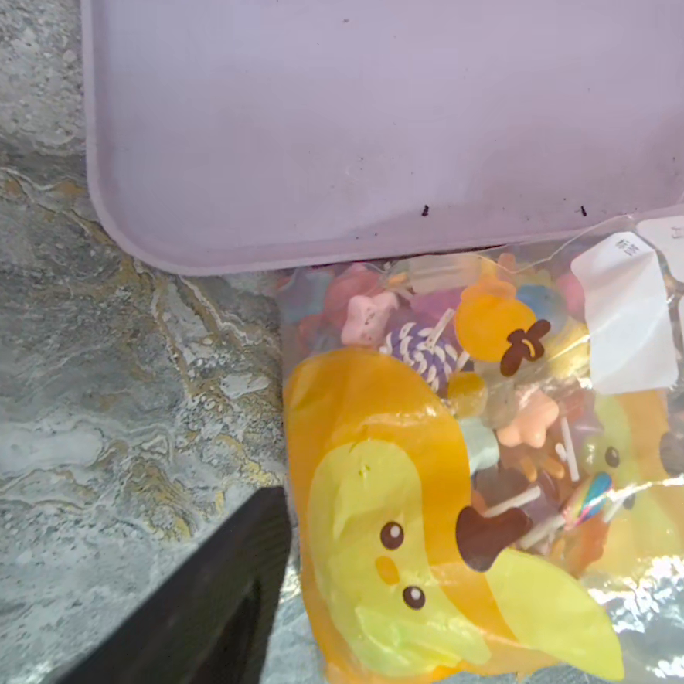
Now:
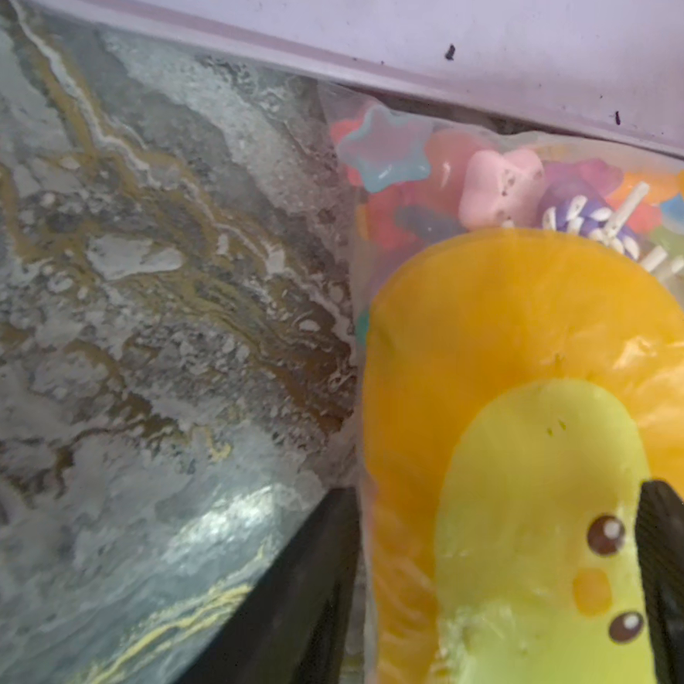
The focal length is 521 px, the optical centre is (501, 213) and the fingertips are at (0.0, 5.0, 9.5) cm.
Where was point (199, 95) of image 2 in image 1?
[267, 286]
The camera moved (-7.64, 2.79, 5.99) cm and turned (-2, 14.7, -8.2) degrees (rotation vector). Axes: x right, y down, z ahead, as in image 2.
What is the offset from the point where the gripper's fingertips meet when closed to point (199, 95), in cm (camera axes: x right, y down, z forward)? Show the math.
In image 1: (267, 286)
Lens distortion: small, but non-square pixels can throw off triangulation
Depth by eye: about 11.5 cm
Right of the camera: about -6.7 cm
Down from the camera: about -2.4 cm
From the fingertips = (right, down, depth) - fingertips = (-6.7, -2.4, 11.5) - (0.0, 5.0, 9.5) = (-6.7, -7.4, 2.0) cm
Would the fingertips close on that exact spot? no
